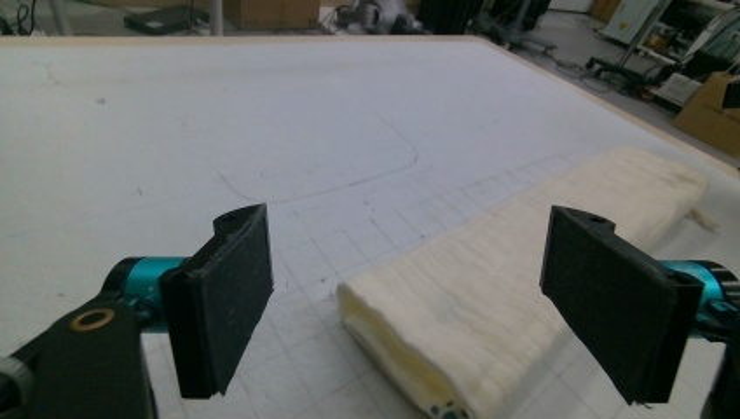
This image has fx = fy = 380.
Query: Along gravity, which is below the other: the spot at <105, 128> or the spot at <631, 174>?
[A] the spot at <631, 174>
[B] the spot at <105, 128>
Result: B
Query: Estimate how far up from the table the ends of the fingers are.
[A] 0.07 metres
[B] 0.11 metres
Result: A
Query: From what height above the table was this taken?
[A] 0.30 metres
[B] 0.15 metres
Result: B
